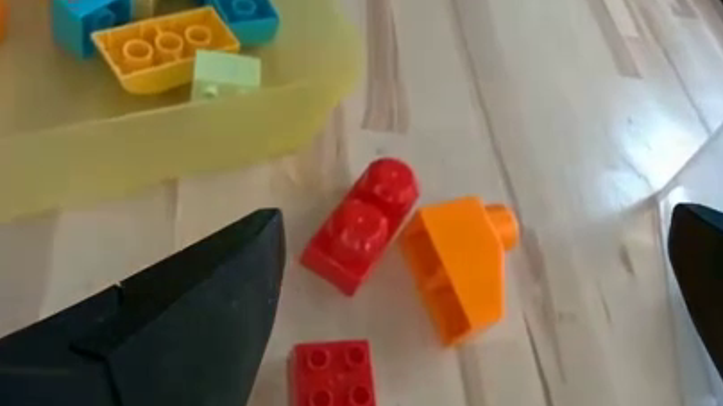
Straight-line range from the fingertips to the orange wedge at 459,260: 17.6 centimeters.
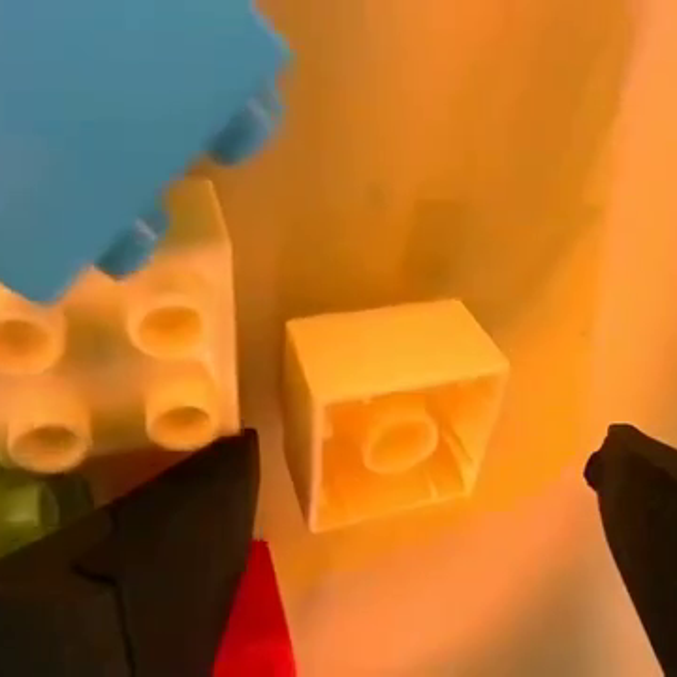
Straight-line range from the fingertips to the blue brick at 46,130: 8.0 centimeters.
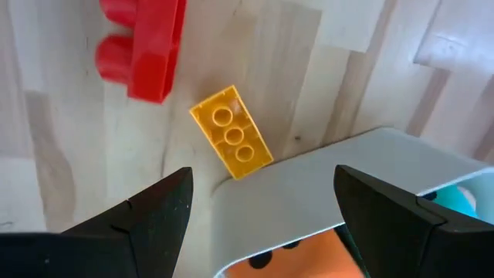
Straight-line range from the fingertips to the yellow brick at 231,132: 6.7 centimeters.
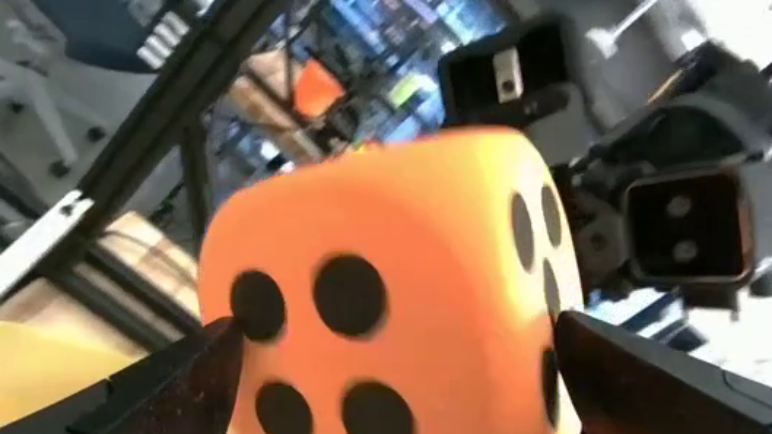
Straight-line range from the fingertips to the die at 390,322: 0.8 centimeters.
